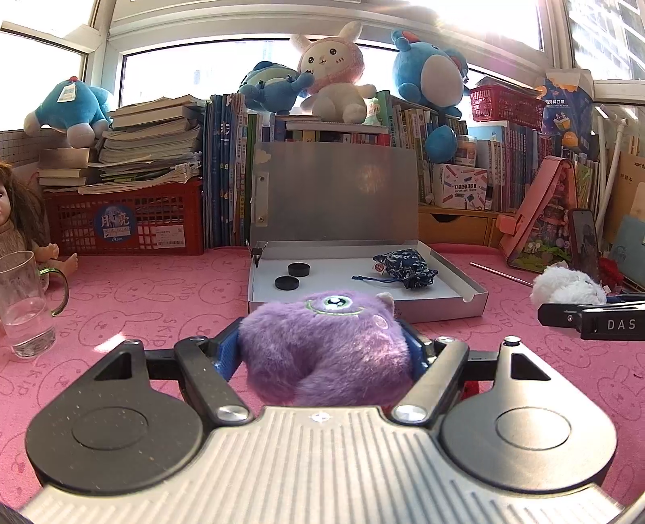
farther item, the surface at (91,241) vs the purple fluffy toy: surface at (91,241)
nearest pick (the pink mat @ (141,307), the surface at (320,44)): pink mat @ (141,307)
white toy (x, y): (569,288)
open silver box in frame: YES
